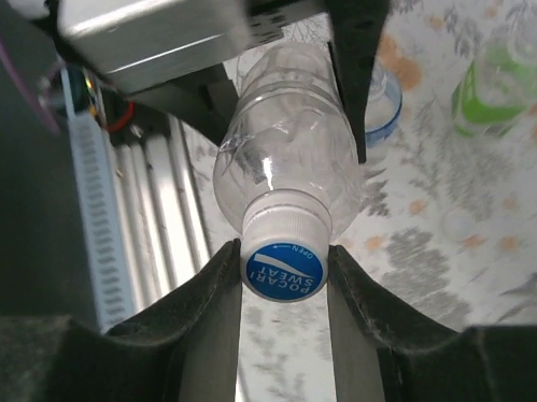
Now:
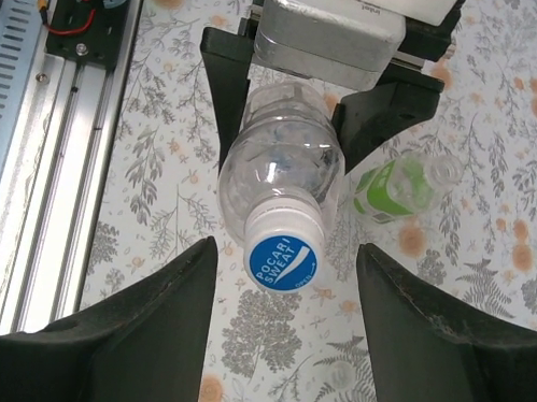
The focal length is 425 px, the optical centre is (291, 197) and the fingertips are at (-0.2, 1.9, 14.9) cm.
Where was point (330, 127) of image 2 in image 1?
[320, 77]
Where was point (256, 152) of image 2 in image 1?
[227, 161]
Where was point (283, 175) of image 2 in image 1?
[261, 170]
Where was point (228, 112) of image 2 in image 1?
[211, 129]
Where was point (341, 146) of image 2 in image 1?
[339, 92]
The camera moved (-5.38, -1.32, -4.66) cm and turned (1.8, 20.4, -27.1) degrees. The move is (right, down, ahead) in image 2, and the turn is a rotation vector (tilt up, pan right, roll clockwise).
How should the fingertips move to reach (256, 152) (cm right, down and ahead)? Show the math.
Match in image 1: (227, 161)
Lens distortion: small
Corrected for the turn = (227, 161) rotated by (-1.8, -20.4, 27.1) degrees = (87, 104)
Shift in x = 87 − 256 = -169 px
Pixels from centre = 87 − 291 = -204 px
Depth = (focal length × move right − pixels from centre × move ahead) ÷ shift = (425 × (-5.38) − (-204) × (-4.66)) ÷ (-169) = (-2286.5 − 950.64) ÷ (-169) = -3237.14 ÷ (-169) = 19.2 cm
Right of the camera = (x − centre x) × depth ÷ focal length = (256 − 291) × 19.2 ÷ 425 = -1.6 cm
Down from the camera = (y − centre y) × depth ÷ focal length = (152 − 197) × 19.2 ÷ 425 = -2.0 cm
From the fingertips = (right, down, depth) − fingertips = (-1.6, -2.0, 19.2) − (-0.2, 1.9, 14.9) = (-1.4, -3.9, 4.3) cm
Between the fingers? no
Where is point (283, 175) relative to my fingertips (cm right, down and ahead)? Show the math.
Match in image 1: (261, 170)
Lens distortion: small
Corrected for the turn = (261, 170) rotated by (-1.8, -20.4, 27.1) degrees = (119, 132)
Shift in x = 119 − 283 = -164 px
Pixels from centre = 119 − 291 = -172 px
Depth = (focal length × move right − pixels from centre × move ahead) ÷ shift = (425 × (-5.38) − (-172) × (-4.66)) ÷ (-164) = (-2286.5 − 801.52) ÷ (-164) = -3088.02 ÷ (-164) = 18.8 cm
Right of the camera = (x − centre x) × depth ÷ focal length = (283 − 291) × 18.8 ÷ 425 = -0.4 cm
Down from the camera = (y − centre y) × depth ÷ focal length = (175 − 197) × 18.8 ÷ 425 = -1.0 cm
From the fingertips = (right, down, depth) − fingertips = (-0.4, -1.0, 18.8) − (-0.2, 1.9, 14.9) = (-0.2, -2.9, 3.9) cm
Between the fingers? no
